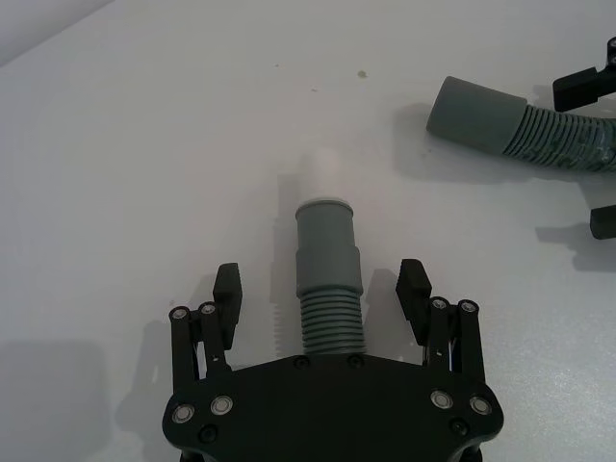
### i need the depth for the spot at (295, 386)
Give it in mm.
87 mm.

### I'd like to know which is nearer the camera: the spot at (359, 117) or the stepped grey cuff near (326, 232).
The stepped grey cuff near (326, 232).

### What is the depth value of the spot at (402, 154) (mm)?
165 mm.

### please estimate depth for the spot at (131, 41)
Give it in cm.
17.5 cm.

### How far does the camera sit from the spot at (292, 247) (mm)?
141 mm.

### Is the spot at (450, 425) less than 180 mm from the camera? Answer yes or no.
Yes.

